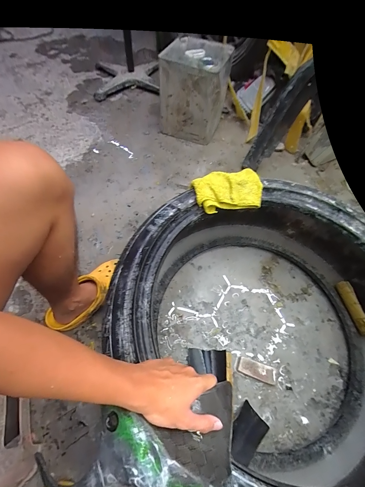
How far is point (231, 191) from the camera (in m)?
0.532
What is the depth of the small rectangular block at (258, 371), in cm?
57.8
